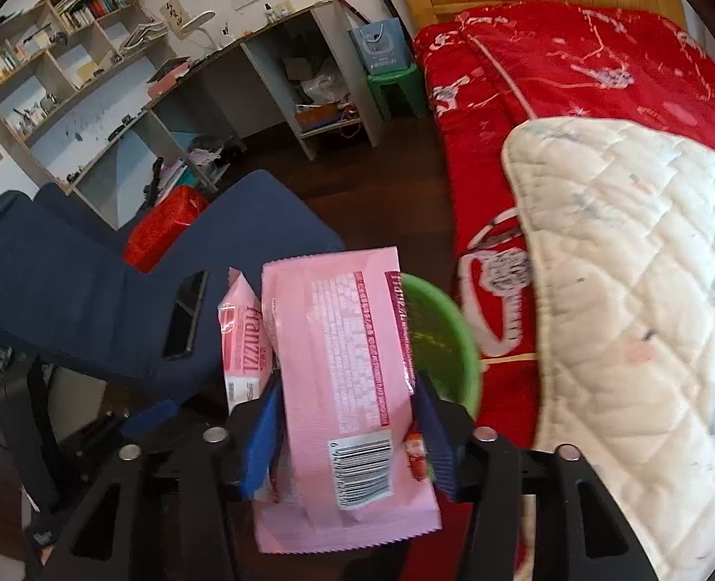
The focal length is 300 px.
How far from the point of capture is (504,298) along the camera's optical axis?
0.270 m

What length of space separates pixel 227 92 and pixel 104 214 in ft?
3.647

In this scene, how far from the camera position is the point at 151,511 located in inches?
1.84

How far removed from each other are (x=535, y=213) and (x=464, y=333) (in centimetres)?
14.0

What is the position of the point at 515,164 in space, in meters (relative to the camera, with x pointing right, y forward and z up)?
(0.193, 0.309, 0.155)

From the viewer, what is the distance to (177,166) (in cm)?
147.6

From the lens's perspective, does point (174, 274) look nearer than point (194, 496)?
No

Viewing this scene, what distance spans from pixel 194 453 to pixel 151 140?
79.04 inches

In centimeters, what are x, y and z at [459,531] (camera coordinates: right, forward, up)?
(8.3, 17.2, -18.9)

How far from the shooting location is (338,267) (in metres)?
0.119

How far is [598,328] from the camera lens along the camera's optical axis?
0.498ft

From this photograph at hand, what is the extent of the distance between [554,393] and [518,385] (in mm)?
47

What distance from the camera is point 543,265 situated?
0.211 meters

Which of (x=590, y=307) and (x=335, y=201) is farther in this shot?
(x=335, y=201)

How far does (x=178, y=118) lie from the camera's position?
1565mm

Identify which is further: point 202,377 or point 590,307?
point 202,377

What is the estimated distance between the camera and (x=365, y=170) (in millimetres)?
1267

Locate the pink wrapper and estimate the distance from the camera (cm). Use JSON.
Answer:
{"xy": [347, 389], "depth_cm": 10.2}
